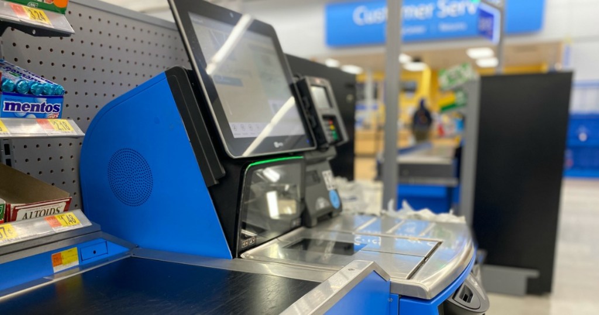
Q: What's the camera's distance to the touchscreen display @ <248, 79>? Spell it out.
A: One hundred thirteen centimetres
